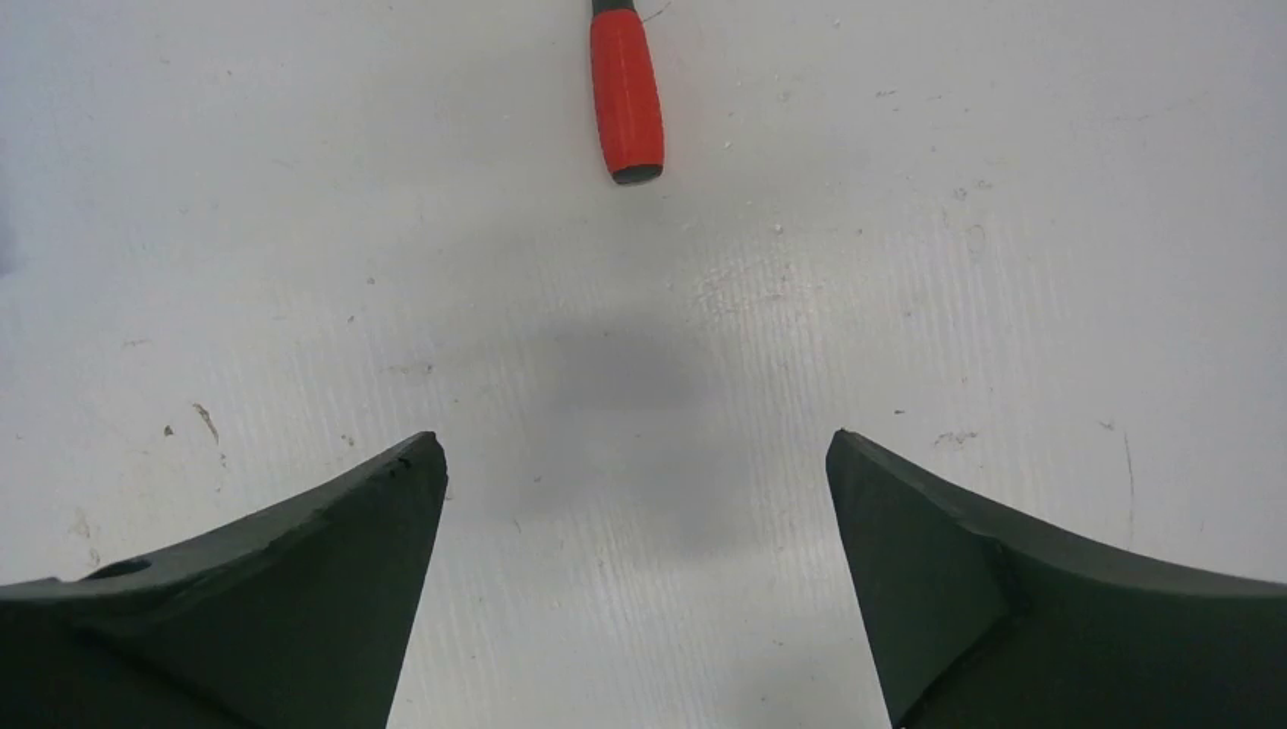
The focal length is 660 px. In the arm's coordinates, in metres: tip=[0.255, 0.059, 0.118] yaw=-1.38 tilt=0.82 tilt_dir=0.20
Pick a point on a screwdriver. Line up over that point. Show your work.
Screwdriver: at (627, 105)
Going straight down, the gripper lands at: (645, 401)
Offset right in the picture ~ -0.005 m
Offset up in the picture ~ 0.104 m
Picture right, in the arm's axes = (cos(yaw), sin(yaw)) = (cos(-1.38), sin(-1.38)) = (0.190, -0.982)
Picture up, in the arm's axes = (-sin(yaw), cos(yaw)) = (0.982, 0.190)
Move = offset right * picture right + offset up * picture up = -0.005 * (0.190, -0.982) + 0.104 * (0.982, 0.190) = (0.101, 0.025) m
Target = tip + move = (0.255, 0.059) + (0.101, 0.025) = (0.356, 0.084) m
Length of the move = sqrt(0.101**2 + 0.025**2) = 0.104 m
Already lined up (within 0.02 m)? 0.104 >= 0.02, so no
